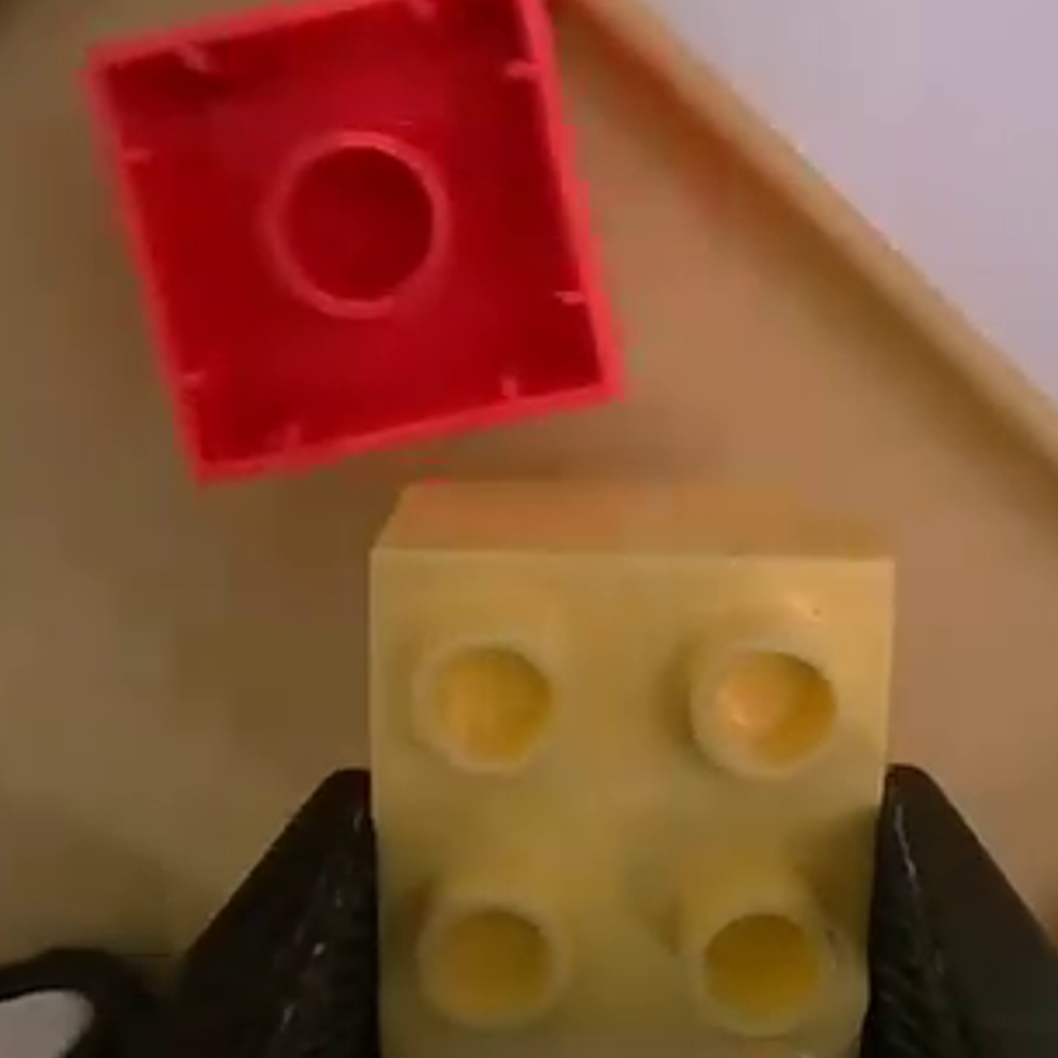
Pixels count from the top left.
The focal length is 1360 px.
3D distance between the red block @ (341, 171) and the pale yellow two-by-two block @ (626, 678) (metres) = 0.043
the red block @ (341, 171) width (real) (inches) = 1.2
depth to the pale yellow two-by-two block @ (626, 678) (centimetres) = 8.4
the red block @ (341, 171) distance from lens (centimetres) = 10.1
